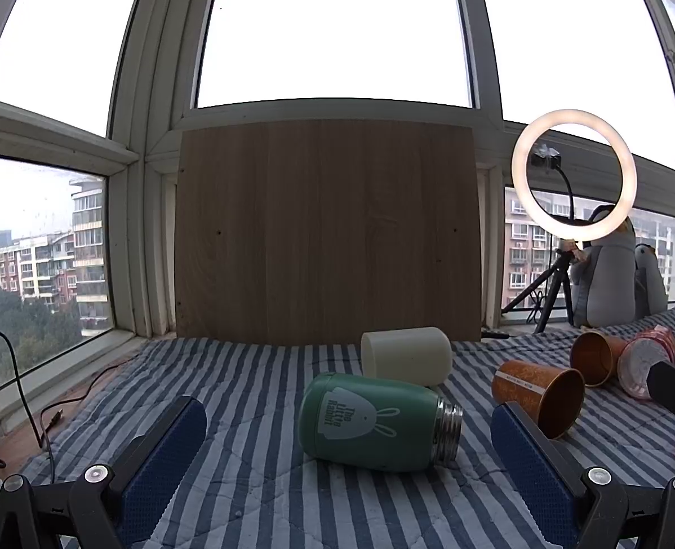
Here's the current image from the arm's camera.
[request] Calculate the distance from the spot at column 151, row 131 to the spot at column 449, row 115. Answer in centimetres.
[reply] ~60.1 centimeters
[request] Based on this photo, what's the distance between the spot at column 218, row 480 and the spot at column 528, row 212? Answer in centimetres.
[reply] ~66.3 centimeters
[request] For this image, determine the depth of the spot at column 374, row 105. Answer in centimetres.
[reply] ~61.3 centimeters
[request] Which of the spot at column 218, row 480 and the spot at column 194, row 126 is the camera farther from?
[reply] the spot at column 194, row 126
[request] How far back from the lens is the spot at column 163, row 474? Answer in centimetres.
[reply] ~7.3 centimeters
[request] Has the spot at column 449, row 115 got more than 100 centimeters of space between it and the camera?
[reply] no
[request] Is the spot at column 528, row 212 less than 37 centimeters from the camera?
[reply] no
